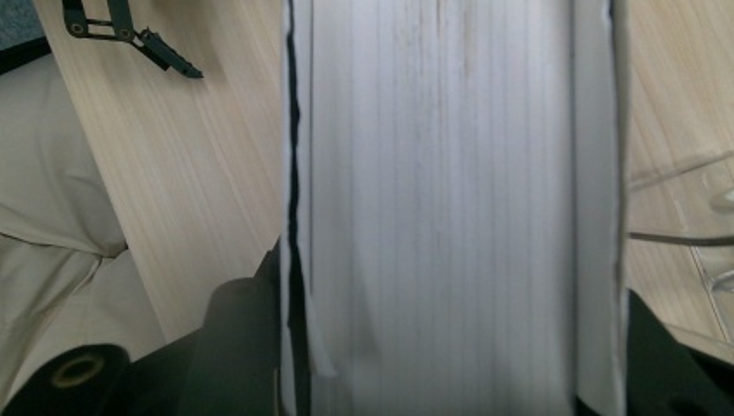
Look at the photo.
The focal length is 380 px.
**Question:** quick q: the point at (397, 130) under 12 cm from the cam?
**Answer:** yes

**Question:** Does the point at (173, 247) lie beyond 43 cm of the camera?
**Answer:** no

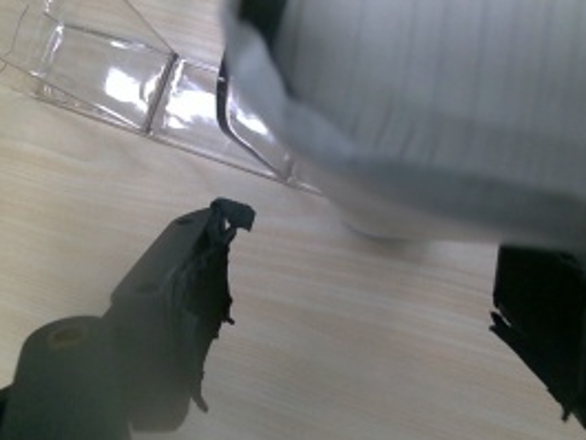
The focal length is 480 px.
**Question:** quick q: the point at (102, 67) under 70 cm from the cam?
**Answer:** yes

**Question:** Does the point at (392, 414) lie beyond 48 cm of the camera?
**Answer:** no

